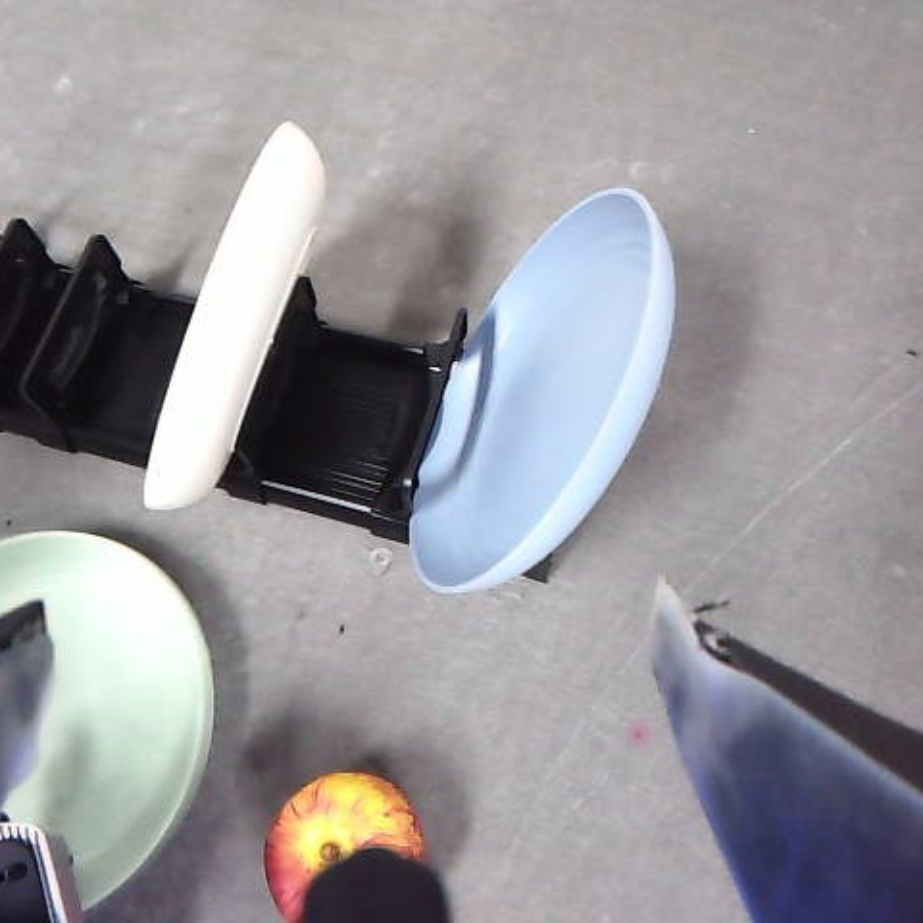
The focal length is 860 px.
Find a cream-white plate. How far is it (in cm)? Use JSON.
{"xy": [241, 318], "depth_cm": 34.1}
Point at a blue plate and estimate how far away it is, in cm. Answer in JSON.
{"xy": [548, 385], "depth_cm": 43.0}
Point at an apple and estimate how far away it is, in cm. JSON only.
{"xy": [337, 829], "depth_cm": 37.1}
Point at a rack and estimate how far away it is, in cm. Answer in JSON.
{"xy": [79, 347], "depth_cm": 53.1}
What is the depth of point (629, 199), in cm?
37.2
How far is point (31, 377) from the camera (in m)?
0.481
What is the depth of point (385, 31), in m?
0.625
